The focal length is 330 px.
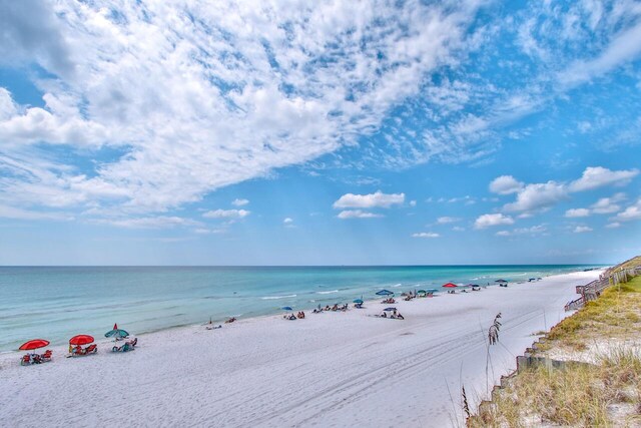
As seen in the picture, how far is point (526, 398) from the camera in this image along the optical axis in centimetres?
611

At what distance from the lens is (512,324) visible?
70.3 feet

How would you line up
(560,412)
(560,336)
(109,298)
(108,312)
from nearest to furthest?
(560,412), (560,336), (108,312), (109,298)

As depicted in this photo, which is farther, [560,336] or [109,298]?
[109,298]

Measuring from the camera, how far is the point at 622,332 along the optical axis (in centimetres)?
1030

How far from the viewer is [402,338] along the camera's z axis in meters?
19.1

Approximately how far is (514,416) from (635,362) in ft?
10.5

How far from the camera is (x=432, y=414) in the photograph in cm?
900

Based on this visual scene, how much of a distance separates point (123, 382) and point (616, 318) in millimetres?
19729

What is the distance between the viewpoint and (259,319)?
99.1 ft

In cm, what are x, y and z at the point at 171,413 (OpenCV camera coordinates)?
(-476, 638, 1046)

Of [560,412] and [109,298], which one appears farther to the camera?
[109,298]

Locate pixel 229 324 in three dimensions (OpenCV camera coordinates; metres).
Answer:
(-7.72, 9.38, 27.83)

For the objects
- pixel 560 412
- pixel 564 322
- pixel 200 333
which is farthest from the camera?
pixel 200 333

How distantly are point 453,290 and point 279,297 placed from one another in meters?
28.8

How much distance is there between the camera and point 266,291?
59.9 metres

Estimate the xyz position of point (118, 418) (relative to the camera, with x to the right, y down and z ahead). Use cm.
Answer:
(-644, 652, 1042)

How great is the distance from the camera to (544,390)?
5977mm

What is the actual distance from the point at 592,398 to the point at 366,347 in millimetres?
12705

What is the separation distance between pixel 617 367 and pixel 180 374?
49.7ft

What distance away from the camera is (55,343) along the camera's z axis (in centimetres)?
2300

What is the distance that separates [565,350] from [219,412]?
10191 mm

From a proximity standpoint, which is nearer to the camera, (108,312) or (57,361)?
(57,361)
